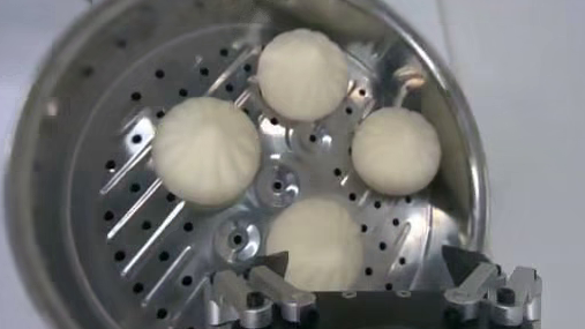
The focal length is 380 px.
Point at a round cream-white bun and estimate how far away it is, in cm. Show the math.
Pixel: (397, 152)
Opposite edges: (352, 151), (440, 151)
Size in the image = 440 - 352 = 88 px
True size ≈ 7.2 cm
Depth = focal length · true size / size in the image = 380 · 7.2 / 88 = 31.1 cm
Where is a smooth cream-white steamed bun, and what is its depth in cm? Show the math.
Pixel: (207, 141)
Opposite edges: (152, 151), (260, 151)
Size in the image = 260 - 152 = 108 px
True size ≈ 6.8 cm
Depth = focal length · true size / size in the image = 380 · 6.8 / 108 = 23.9 cm
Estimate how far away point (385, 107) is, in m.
0.346
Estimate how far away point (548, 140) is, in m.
0.467
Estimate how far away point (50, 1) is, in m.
0.412
